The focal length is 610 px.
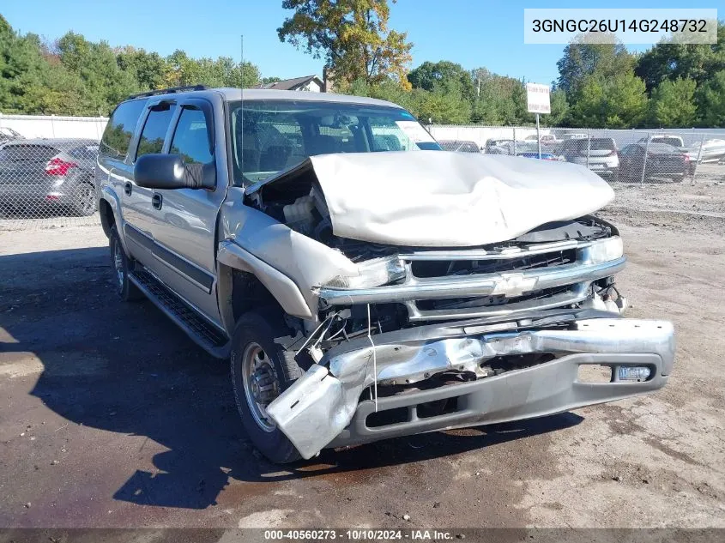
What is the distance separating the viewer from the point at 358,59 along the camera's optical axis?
3491 cm

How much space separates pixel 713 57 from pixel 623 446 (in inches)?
2128

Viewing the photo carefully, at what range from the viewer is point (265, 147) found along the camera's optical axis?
4.07m

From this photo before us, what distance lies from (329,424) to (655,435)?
2.24m

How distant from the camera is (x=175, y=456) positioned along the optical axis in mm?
3506

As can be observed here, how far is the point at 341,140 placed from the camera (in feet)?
14.9

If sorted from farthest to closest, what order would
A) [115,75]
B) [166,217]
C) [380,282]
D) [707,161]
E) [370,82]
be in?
1. [115,75]
2. [370,82]
3. [707,161]
4. [166,217]
5. [380,282]

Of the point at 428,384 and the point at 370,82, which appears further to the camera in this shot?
the point at 370,82

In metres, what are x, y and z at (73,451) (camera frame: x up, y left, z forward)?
(-1.07, 1.71, 3.60)

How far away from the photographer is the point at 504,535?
2.80 m

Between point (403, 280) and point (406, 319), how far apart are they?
248 millimetres

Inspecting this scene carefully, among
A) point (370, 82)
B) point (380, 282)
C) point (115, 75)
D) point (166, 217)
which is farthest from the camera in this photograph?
point (115, 75)

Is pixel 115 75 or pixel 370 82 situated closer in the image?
pixel 370 82

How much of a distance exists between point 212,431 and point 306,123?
2199mm

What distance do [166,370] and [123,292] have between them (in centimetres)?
217

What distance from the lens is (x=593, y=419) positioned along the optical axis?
3959 mm

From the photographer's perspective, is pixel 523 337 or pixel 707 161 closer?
pixel 523 337

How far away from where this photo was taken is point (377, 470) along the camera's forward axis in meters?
3.36

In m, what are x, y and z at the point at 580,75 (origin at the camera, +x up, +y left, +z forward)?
(21.33, -23.76, 66.38)

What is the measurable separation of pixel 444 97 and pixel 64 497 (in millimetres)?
37896

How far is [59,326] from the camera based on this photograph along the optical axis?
5914 mm

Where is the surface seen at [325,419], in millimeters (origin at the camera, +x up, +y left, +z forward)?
(-636, 159, 2623)

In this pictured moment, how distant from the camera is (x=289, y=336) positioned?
3098mm
